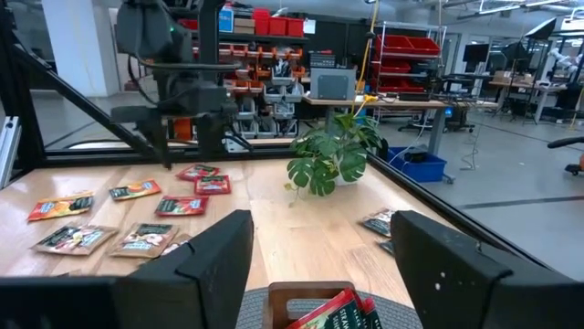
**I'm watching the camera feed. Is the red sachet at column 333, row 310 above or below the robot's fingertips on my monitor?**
below

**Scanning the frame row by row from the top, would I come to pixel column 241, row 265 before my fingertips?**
no

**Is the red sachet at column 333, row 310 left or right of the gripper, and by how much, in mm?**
right 19 mm

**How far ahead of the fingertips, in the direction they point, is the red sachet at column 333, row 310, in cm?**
7.3 cm

